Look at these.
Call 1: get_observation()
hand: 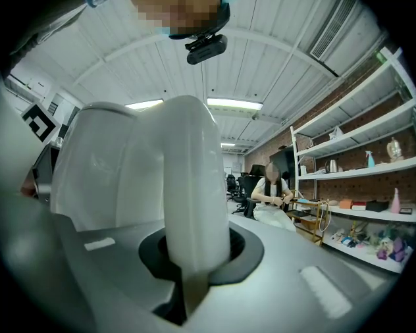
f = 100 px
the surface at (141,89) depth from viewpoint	1.81 metres
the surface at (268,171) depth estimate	1.08 metres
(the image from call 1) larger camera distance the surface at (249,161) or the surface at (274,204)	the surface at (249,161)
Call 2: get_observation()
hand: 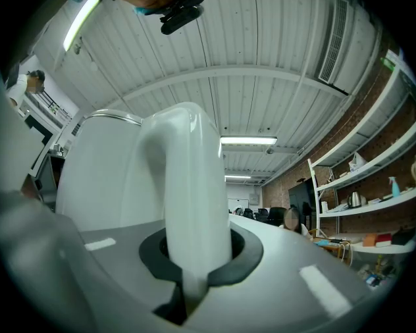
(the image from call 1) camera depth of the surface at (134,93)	1.89 metres
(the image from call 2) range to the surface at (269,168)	3.99 metres
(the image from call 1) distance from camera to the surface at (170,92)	2.00 metres
